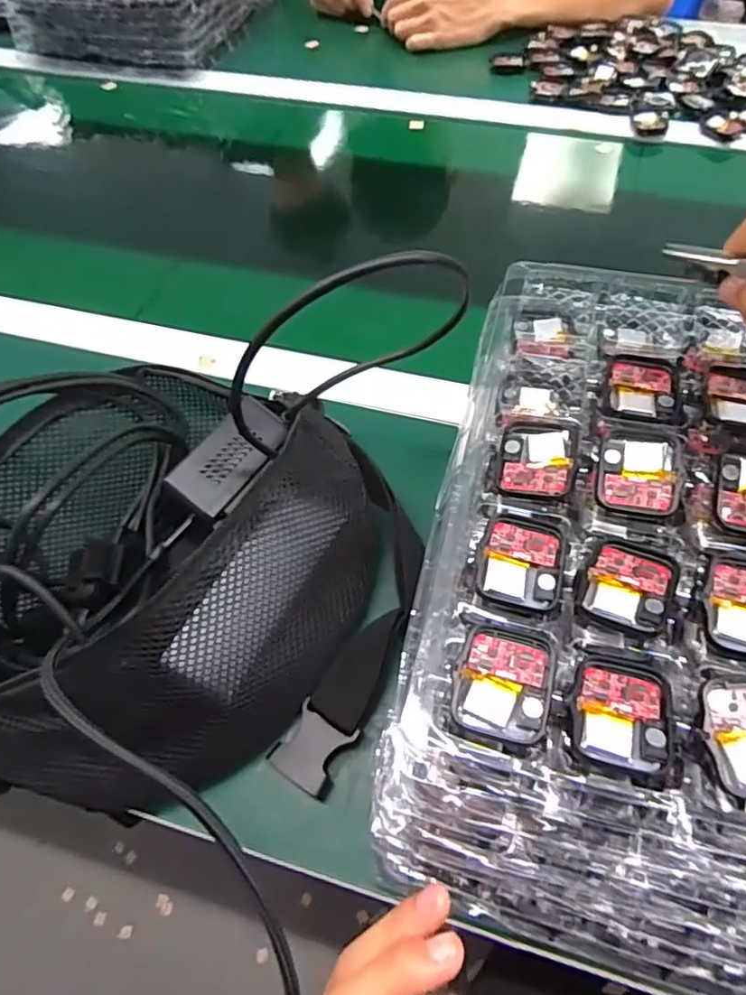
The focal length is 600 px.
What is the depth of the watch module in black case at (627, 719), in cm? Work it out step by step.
Edges: (621, 666), (621, 770)
Real span ≈ 4.0 cm
Apparent span = 770 - 666 = 104 px
Distance from the camera = focal length × real span / apparent span = 600 × 4.0 / 104 = 23.1 cm
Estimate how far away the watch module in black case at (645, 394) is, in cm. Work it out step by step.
Edges: (605, 390), (675, 390)
Real span ≈ 3.7 cm
Apparent span = 675 - 605 = 70 px
Distance from the camera = focal length × real span / apparent span = 600 × 3.7 / 70 = 31.7 cm
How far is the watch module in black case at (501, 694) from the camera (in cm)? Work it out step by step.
Edges: (501, 631), (501, 741)
Real span ≈ 4.4 cm
Apparent span = 741 - 631 = 110 px
Distance from the camera = focal length × real span / apparent span = 600 × 4.4 / 110 = 24.0 cm
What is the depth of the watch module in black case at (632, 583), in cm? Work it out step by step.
Edges: (586, 577), (670, 598)
Real span ≈ 3.8 cm
Apparent span = √((670 - 586)² + (598 - 577)²) = 87 px
Distance from the camera = focal length × real span / apparent span = 600 × 3.8 / 87 = 26.2 cm
